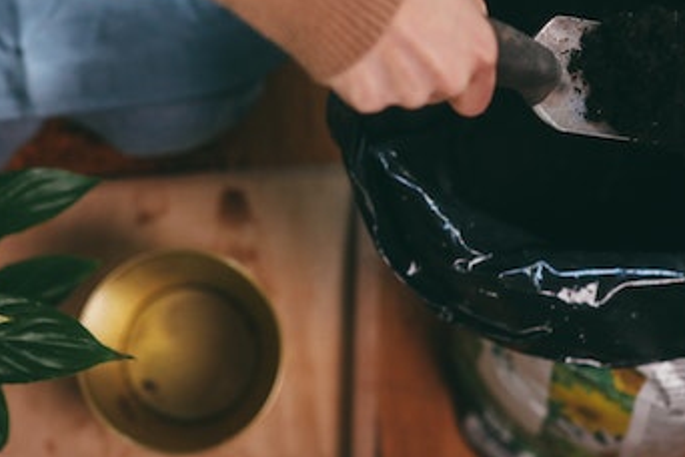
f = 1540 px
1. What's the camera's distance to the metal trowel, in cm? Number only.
85.8
